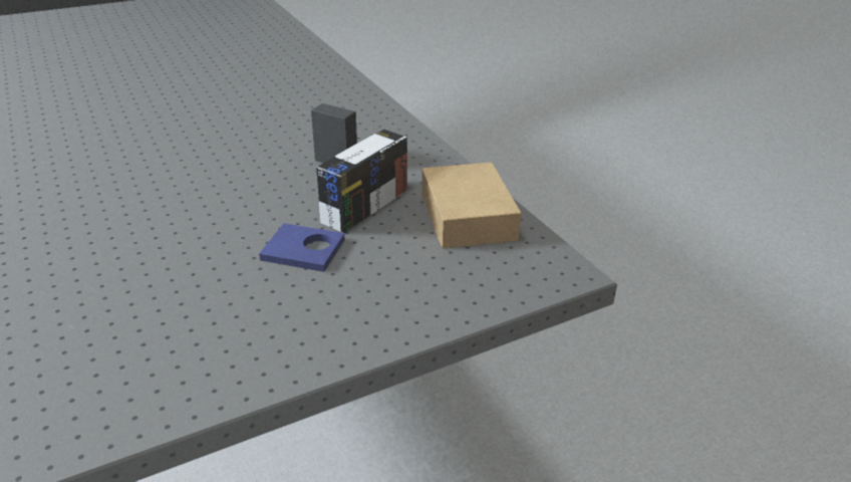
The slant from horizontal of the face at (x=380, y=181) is 90 deg.
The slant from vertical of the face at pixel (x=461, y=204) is 90 deg.
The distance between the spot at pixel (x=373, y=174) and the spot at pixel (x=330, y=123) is 13 centimeters.
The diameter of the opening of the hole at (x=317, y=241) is 3 centimeters.
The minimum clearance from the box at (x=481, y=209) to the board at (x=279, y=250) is 10 centimeters.
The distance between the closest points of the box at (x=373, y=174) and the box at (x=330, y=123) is 6 centimeters.
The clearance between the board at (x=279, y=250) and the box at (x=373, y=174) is 1 centimeter.
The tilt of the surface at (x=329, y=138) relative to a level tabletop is 90 deg.
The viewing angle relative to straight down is 56 deg.
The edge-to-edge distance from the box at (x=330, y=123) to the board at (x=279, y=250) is 15 centimeters.
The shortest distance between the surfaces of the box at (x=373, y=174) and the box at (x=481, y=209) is 2 centimeters.
